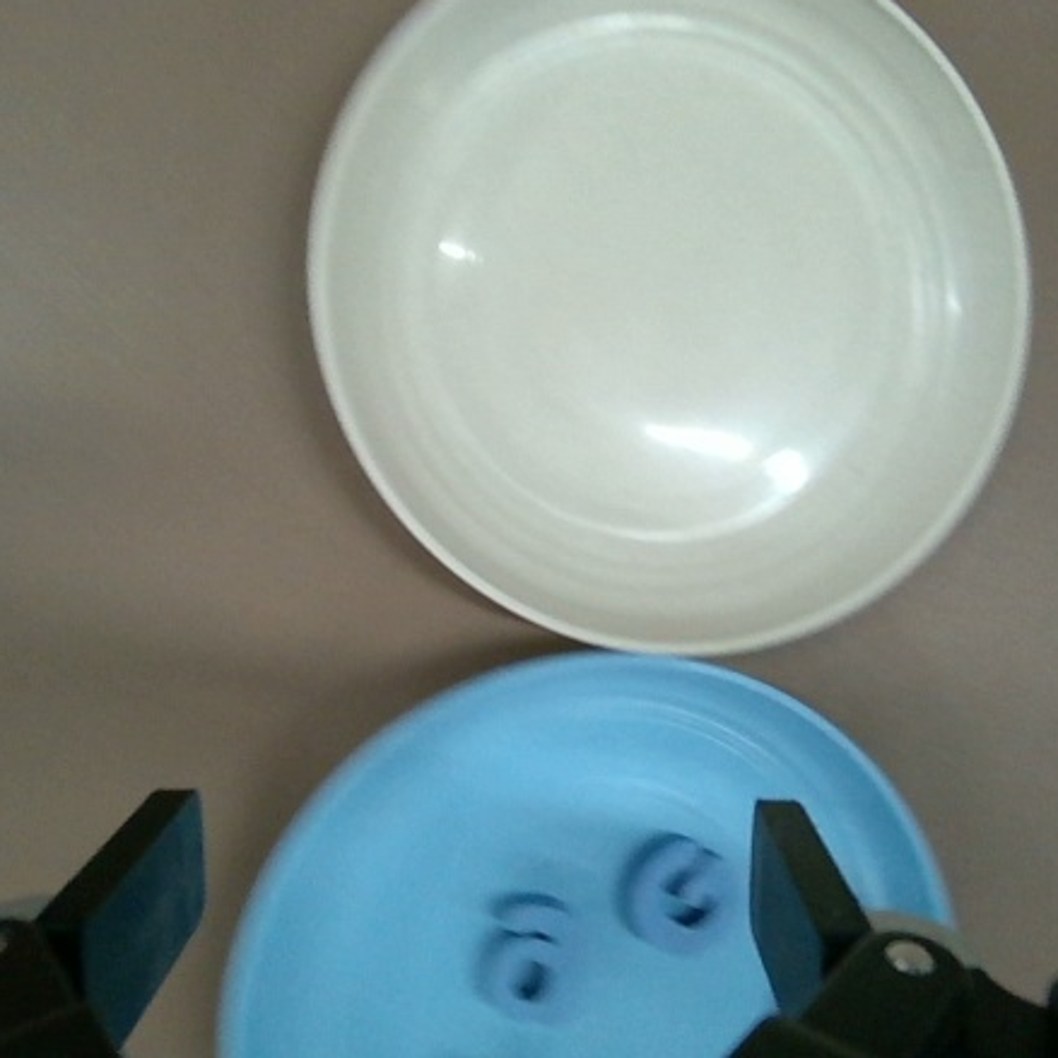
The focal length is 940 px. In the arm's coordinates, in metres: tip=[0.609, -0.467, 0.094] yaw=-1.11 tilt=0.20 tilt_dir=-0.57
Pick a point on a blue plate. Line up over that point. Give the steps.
Blue plate: at (516, 878)
Spot straight below the gripper: (445, 735)
Error right in the picture ≈ 0.020 m
Error up in the picture ≈ -0.042 m
Picture right, in the arm's axes = (cos(yaw), sin(yaw)) = (cos(-1.11), sin(-1.11)) = (0.445, -0.896)
Picture up, in the arm's axes = (-sin(yaw), cos(yaw)) = (0.896, 0.445)
Move = error right × picture right + error up × picture up = 0.020 × (0.445, -0.896) + (-0.042) × (0.896, 0.445) = (-0.029, -0.037) m
Goal = tip + move = (0.609, -0.467) + (-0.029, -0.037) = (0.580, -0.504) m
Length of the move = √((-0.029)² + (-0.037)²) = 0.047 m
Already lined up (within 0.02 m)? 0.047 ≥ 0.02, so no
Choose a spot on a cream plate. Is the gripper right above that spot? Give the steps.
Cream plate: at (671, 263)
Spot straight below the gripper: (445, 735)
Error right in the picture ≈ 0.066 m
Error up in the picture ≈ 0.127 m
Picture right, in the arm's axes = (cos(yaw), sin(yaw)) = (cos(-1.11), sin(-1.11)) = (0.445, -0.896)
Picture up, in the arm's axes = (-sin(yaw), cos(yaw)) = (0.896, 0.445)
Move = error right × picture right + error up × picture up = 0.066 × (0.445, -0.896) + 0.127 × (0.896, 0.445) = (0.143, -0.003) m
Goal = tip + move = (0.609, -0.467) + (0.143, -0.003) = (0.752, -0.470) m
Length of the move = √(0.143² + (-0.003)²) = 0.143 m
Lined up (within 0.02 m)? 0.143 ≥ 0.02, so no
